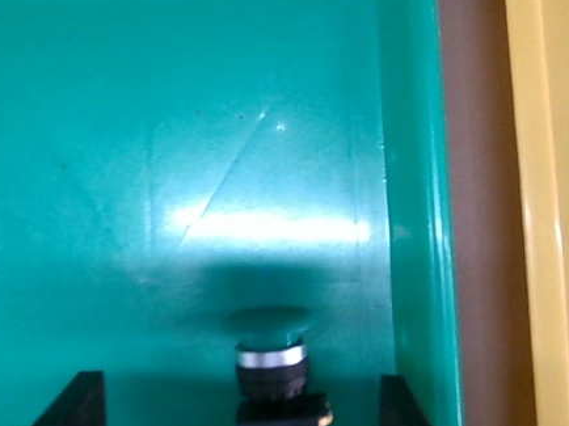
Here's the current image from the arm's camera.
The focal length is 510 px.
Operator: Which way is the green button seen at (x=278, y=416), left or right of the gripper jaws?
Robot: Right.
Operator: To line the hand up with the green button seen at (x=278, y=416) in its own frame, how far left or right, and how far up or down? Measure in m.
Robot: Right 0.010 metres; down 0.023 metres.
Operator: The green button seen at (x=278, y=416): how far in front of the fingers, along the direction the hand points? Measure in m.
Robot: About 0.026 metres.
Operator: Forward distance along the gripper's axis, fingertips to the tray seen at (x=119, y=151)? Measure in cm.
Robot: About 7.7 centimetres.
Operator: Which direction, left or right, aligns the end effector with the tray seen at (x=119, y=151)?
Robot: Left.
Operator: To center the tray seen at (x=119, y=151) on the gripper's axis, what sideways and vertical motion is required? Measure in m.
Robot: Left 0.061 metres; up 0.077 metres.
